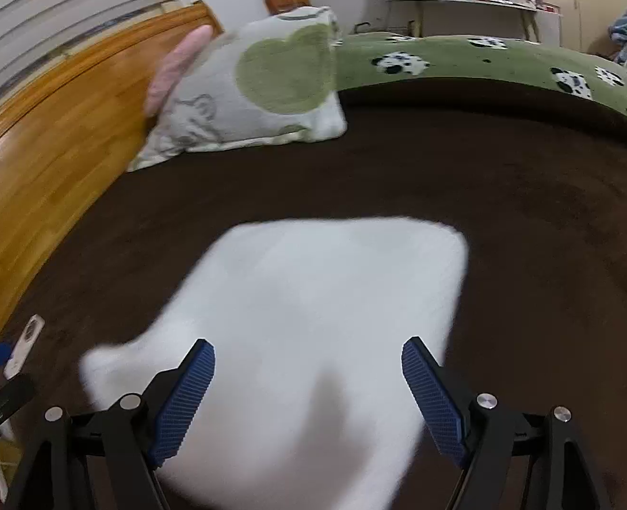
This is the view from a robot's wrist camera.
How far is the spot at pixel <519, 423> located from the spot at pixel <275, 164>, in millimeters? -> Around 530 millimeters, point to point.
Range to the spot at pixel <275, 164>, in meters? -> The depth is 0.525 meters.
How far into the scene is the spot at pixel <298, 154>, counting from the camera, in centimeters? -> I'd say 53.0 centimeters.
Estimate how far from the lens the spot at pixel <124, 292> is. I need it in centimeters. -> 39.3 centimeters.
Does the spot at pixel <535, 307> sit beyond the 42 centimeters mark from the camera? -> no
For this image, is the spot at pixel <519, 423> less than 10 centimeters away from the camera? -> yes
